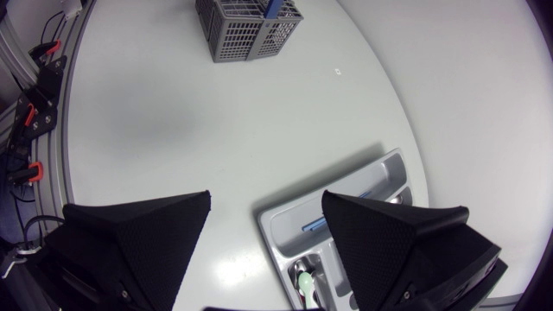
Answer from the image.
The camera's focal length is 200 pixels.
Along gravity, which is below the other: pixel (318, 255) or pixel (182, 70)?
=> pixel (182, 70)
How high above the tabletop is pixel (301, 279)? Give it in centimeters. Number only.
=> 2.9
